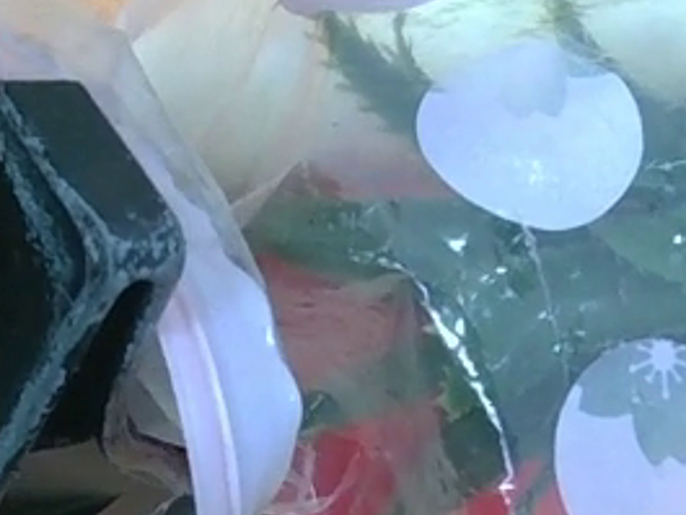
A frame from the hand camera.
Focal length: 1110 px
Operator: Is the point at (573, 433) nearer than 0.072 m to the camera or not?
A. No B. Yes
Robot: A.
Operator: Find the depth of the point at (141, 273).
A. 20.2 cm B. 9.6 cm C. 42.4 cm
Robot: B.
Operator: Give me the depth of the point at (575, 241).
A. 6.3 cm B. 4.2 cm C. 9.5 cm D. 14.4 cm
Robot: D.
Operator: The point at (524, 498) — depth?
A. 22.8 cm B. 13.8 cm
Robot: B.
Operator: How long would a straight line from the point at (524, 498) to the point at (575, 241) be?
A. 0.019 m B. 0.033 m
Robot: B.
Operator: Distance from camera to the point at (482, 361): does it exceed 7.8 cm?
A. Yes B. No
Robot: A.
